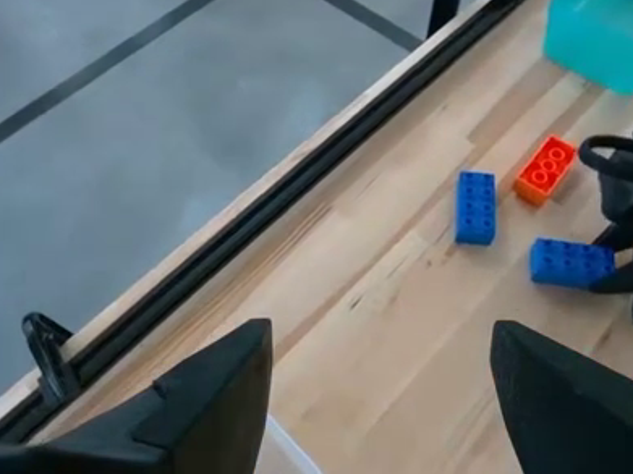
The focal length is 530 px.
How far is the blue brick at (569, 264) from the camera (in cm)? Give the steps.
Actual size ≈ 6.4 cm
Edges: (530, 259), (612, 270)
Size in pixels = √((612 - 530)² + (270 - 259)²) = 83 px
Distance from the camera = focal length × actual size / size in pixels = 530 × 6.4 / 83 = 40.9 cm
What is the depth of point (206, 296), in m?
0.44
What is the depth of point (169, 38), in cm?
188.8
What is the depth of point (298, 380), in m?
0.41
